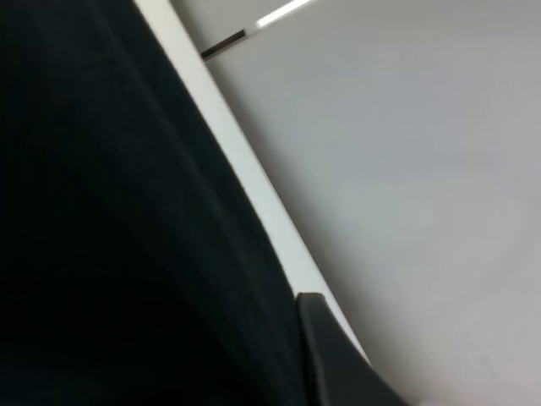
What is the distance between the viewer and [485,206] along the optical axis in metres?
0.379

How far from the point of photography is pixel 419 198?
0.403 m

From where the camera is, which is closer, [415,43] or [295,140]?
[415,43]

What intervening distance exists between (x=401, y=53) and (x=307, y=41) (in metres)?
0.070

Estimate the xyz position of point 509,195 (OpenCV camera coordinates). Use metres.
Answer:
(0.166, -0.005, 0.365)

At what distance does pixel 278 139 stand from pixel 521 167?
0.188 m

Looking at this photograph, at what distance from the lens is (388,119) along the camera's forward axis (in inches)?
14.89

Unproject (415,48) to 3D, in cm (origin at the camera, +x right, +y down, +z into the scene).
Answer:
(9.3, -10.1, 33.9)

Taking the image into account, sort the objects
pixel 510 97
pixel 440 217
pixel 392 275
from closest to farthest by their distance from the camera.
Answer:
pixel 510 97 → pixel 440 217 → pixel 392 275

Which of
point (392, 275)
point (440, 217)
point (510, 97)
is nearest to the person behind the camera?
point (510, 97)

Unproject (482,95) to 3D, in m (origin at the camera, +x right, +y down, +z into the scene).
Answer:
(0.135, -0.070, 0.334)

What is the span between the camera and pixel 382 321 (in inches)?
19.85

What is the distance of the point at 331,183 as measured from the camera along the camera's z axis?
1.439 feet

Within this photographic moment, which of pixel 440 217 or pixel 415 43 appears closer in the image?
pixel 415 43

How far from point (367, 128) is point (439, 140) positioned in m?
0.053

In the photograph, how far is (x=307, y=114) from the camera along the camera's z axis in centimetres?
41.1

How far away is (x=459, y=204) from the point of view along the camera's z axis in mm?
388

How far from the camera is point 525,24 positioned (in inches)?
11.76

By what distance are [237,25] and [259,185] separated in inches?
4.95

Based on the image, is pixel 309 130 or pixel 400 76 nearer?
pixel 400 76

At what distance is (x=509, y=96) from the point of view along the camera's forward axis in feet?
1.071

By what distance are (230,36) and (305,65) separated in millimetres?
66

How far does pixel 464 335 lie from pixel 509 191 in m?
0.161
